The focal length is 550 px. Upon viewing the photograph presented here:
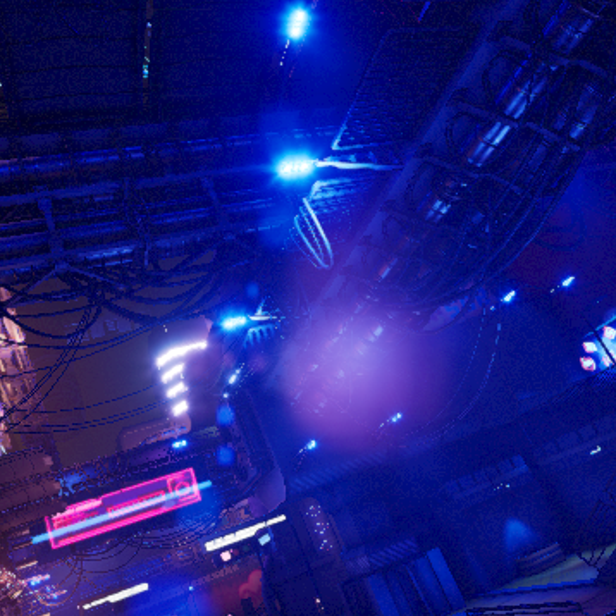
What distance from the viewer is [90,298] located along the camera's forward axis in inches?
612

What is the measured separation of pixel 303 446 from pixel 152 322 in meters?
13.1

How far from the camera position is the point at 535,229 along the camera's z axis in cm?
1409

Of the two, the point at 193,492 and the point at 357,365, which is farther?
the point at 193,492

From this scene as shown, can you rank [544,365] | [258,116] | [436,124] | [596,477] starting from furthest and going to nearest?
1. [544,365]
2. [596,477]
3. [258,116]
4. [436,124]

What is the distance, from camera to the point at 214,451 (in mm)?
46007

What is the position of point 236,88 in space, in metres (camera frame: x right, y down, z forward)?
(-2.53, -7.30, 19.20)

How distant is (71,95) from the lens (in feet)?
54.4

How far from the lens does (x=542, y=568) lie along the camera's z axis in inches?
1019

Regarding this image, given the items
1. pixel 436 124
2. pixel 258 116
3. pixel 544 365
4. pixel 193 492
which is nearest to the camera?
pixel 436 124

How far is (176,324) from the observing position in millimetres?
77044

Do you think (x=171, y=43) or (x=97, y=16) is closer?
(x=97, y=16)

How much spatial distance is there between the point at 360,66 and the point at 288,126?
10.5ft

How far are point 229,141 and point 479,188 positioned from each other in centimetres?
847

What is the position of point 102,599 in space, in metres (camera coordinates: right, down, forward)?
(-14.74, 20.92, 36.13)

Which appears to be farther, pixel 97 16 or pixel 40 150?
pixel 40 150

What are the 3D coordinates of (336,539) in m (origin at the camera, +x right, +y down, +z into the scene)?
(2.21, 19.15, 44.29)

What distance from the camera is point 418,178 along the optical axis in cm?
1551

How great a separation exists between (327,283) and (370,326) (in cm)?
304

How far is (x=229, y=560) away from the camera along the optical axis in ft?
89.9

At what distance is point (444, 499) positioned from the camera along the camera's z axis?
93.3 ft

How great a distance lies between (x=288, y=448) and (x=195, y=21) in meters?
17.8

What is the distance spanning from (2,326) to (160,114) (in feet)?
79.4
